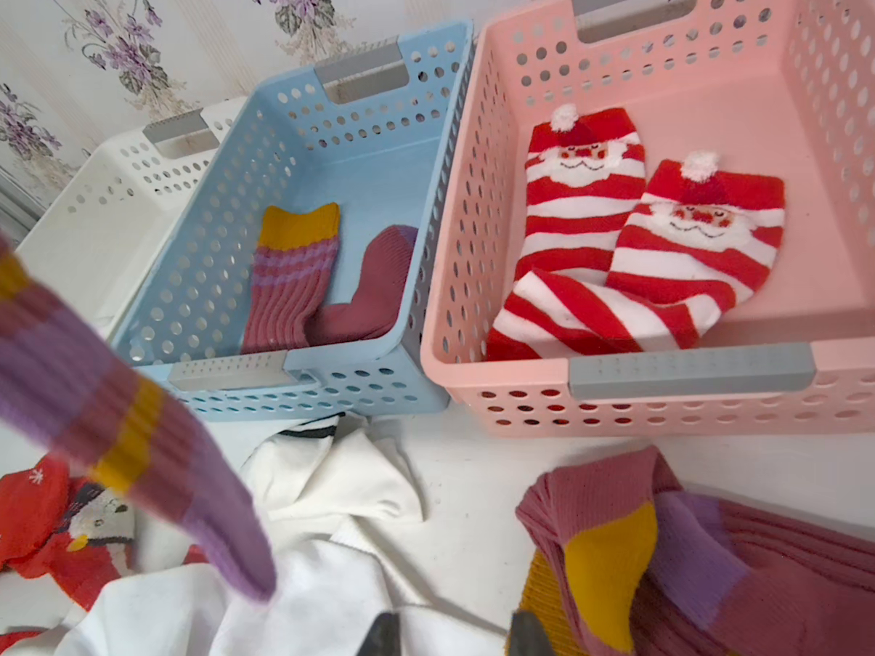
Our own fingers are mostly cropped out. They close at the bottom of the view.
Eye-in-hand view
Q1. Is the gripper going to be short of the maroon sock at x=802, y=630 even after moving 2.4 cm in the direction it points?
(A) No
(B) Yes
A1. B

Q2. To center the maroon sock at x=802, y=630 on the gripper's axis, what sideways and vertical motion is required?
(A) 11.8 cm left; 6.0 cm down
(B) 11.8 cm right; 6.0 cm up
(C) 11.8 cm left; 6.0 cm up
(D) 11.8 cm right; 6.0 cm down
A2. D

